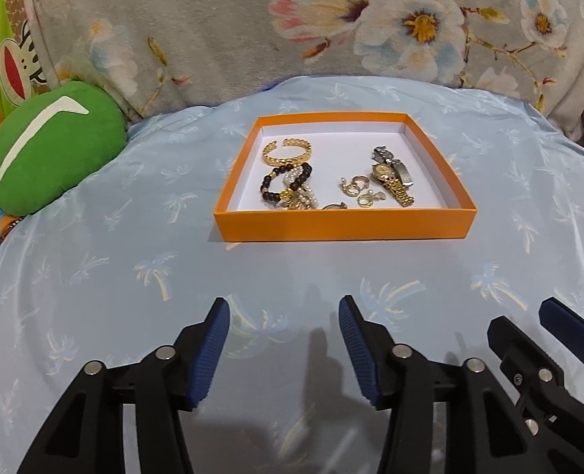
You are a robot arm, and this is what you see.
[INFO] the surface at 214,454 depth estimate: 3.7 inches
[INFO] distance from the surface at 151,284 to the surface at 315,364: 5.4 inches
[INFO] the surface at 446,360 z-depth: 4.7 inches
